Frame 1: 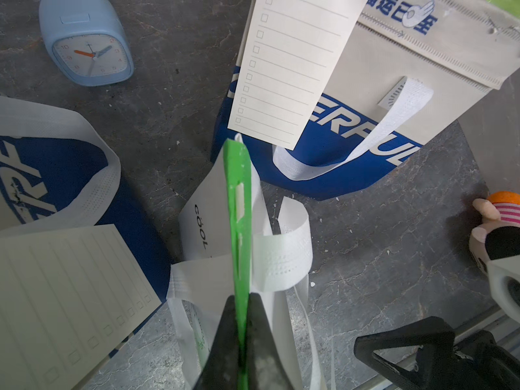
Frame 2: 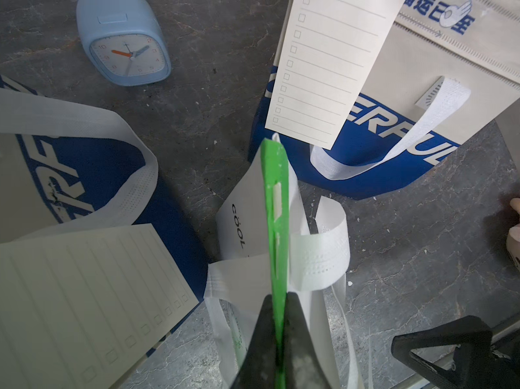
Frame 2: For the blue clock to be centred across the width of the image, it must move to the right.
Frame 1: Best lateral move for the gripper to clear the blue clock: right.
